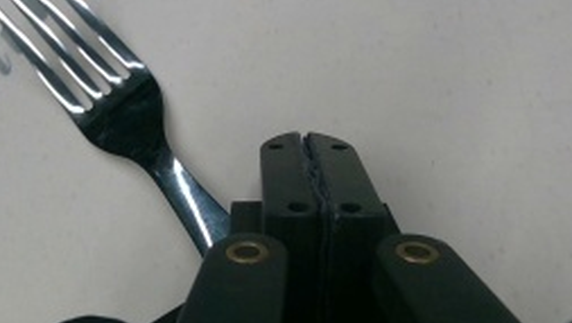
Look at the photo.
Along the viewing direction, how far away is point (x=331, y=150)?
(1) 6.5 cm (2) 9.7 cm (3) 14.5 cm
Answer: (2) 9.7 cm
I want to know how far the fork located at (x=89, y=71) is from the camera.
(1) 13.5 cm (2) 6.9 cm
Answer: (1) 13.5 cm
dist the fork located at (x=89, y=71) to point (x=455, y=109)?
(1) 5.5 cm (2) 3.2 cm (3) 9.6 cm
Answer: (3) 9.6 cm
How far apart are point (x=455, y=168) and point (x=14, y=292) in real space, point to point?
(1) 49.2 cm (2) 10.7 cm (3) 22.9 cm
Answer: (2) 10.7 cm
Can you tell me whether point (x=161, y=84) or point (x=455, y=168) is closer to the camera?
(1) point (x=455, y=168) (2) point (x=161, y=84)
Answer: (1) point (x=455, y=168)
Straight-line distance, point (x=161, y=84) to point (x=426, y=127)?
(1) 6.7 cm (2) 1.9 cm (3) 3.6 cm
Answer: (1) 6.7 cm
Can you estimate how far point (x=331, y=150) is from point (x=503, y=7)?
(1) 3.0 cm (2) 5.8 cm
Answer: (2) 5.8 cm
